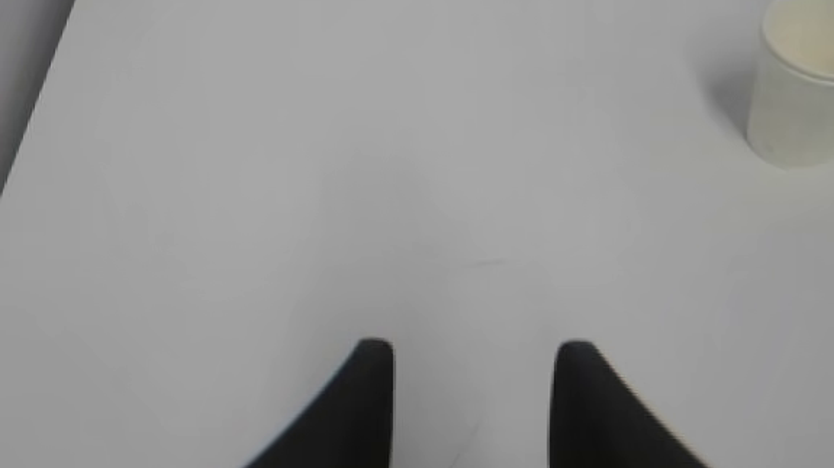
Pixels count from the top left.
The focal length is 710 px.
The cup — left of the gripper or not?
(A) No (B) Yes
=> A
From the gripper's perspective, how far above or below its aim is the cup?
=> 0.3 cm up
How far ahead of the fingertips is the cup, measured along the gripper's pointing direction?
(A) 45.3 cm (B) 31.6 cm
=> B
